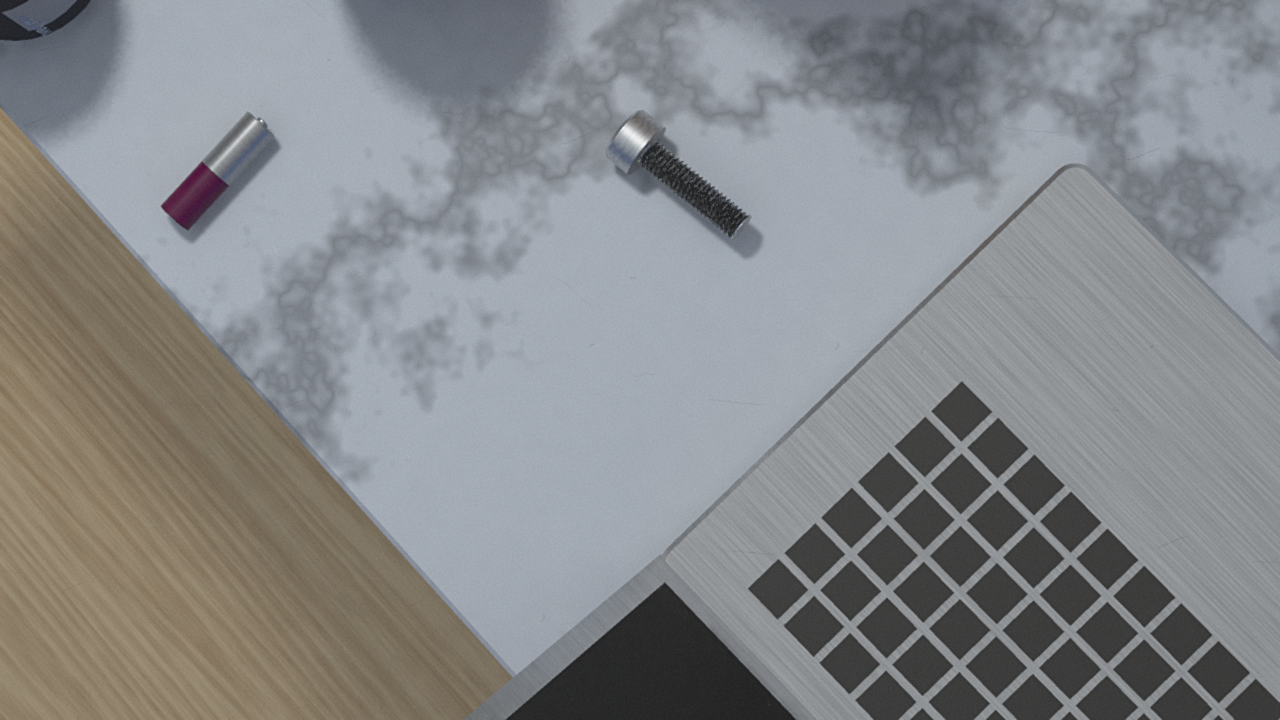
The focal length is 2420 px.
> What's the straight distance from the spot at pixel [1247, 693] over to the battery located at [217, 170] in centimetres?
43.2
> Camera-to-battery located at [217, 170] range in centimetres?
92.6
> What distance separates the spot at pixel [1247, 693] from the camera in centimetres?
88.2
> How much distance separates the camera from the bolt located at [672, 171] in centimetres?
91.2
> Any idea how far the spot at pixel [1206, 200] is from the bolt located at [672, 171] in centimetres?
20.2
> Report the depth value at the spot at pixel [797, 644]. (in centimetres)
89.6
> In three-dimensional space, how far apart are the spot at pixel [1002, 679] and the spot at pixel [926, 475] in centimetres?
8.0
